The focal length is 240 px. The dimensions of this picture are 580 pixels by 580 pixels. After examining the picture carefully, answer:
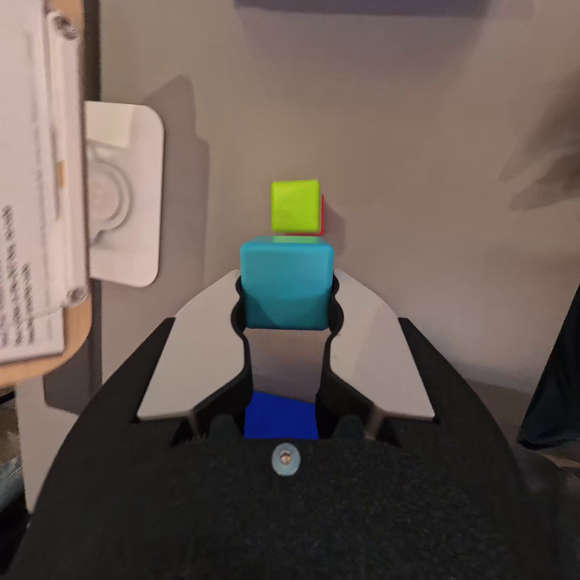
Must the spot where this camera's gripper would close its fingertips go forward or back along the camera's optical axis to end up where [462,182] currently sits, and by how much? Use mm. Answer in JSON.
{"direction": "forward", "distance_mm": 110}

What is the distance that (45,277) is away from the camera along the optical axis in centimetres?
19.8

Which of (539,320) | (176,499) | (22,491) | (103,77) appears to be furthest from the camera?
(22,491)

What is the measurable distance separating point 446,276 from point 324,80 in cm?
25.0

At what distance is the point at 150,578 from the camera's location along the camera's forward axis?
1.44 inches

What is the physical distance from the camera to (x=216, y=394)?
65 mm

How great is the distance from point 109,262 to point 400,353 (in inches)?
15.75

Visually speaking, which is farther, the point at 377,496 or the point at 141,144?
the point at 141,144

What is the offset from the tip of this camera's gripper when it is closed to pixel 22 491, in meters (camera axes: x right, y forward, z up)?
(-0.894, 0.672, -0.685)

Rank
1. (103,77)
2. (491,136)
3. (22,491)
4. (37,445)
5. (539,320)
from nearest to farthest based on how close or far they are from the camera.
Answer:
1. (491,136)
2. (539,320)
3. (103,77)
4. (37,445)
5. (22,491)

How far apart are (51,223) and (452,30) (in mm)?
398

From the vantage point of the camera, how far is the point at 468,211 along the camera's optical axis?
25.7 centimetres

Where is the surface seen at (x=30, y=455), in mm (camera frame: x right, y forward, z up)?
(-489, 458, -311)

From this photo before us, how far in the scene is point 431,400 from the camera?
6.4 cm

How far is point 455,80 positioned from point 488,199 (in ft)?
0.395

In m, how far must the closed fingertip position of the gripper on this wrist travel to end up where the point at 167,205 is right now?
0.258

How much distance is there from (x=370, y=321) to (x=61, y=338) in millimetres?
264

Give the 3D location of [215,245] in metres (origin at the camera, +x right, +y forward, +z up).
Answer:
(-0.097, 0.317, 0.058)

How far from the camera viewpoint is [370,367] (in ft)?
0.239

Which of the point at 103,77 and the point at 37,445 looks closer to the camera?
the point at 103,77

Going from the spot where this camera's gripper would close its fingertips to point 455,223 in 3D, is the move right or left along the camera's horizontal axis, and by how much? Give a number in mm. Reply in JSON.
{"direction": "right", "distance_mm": 179}

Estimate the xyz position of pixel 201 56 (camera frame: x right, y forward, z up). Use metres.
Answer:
(-0.101, 0.279, 0.267)

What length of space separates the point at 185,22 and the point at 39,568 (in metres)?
0.427

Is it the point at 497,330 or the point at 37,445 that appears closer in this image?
the point at 497,330

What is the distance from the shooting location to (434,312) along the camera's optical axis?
281 mm

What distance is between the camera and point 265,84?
0.891 feet

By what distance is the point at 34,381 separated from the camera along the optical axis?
0.421m
